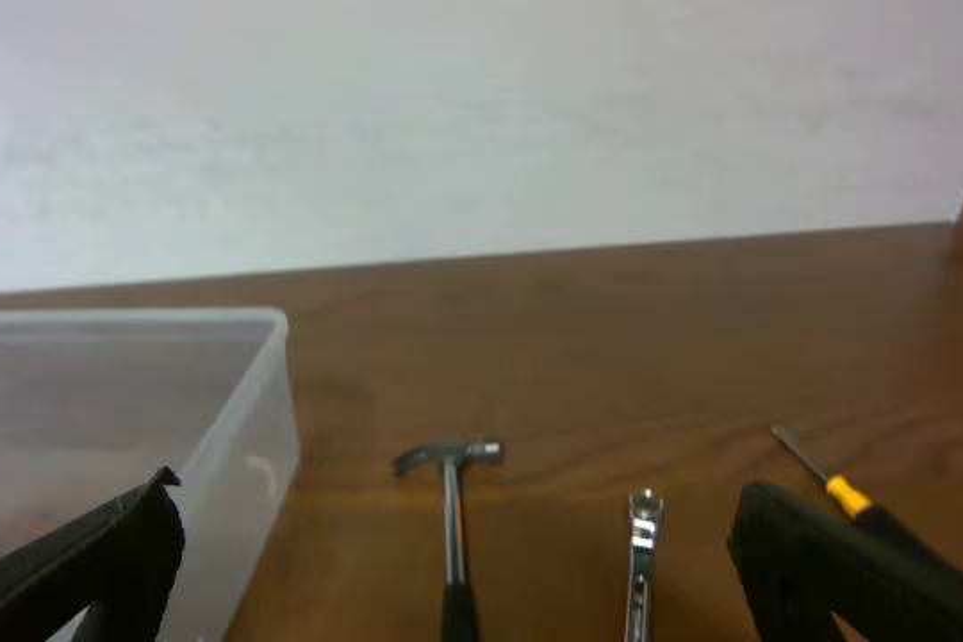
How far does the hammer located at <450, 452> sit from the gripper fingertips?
27.4 centimeters
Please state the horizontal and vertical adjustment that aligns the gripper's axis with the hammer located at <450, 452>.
0.2 centimeters left, then 15.6 centimeters down
